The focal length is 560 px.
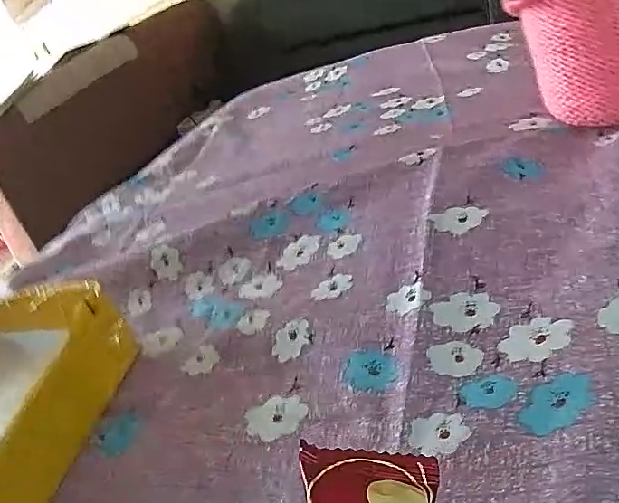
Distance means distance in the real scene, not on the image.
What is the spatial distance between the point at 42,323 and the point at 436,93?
0.345m

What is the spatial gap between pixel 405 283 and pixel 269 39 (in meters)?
1.531

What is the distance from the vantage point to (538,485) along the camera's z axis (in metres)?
0.143

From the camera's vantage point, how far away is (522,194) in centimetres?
26.7

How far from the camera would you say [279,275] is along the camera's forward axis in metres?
0.292

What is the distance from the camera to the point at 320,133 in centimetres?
46.8

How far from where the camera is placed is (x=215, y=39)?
1776mm

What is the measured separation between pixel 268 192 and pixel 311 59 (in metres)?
1.271

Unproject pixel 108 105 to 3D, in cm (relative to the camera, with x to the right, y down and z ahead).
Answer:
(-55.8, -43.1, 146.6)

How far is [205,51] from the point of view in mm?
1742

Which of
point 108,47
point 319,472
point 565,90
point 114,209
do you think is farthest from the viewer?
point 108,47

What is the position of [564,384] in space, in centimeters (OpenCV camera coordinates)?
(8.4, 4.2, 16.8)

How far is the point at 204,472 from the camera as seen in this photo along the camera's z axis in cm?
20.2

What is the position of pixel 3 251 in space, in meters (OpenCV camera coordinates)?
(-1.355, -0.075, 2.227)

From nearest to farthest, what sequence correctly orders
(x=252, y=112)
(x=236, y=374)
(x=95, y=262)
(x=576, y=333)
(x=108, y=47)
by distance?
(x=576, y=333), (x=236, y=374), (x=95, y=262), (x=252, y=112), (x=108, y=47)

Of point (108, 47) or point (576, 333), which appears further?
point (108, 47)

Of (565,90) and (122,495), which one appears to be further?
(565,90)

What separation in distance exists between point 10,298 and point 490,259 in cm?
29.5

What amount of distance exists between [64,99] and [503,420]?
146.9 cm

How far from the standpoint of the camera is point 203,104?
1.735 m

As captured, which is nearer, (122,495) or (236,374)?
(122,495)

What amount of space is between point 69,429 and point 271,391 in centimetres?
10.7

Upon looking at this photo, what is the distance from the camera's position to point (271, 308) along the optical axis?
0.887 feet
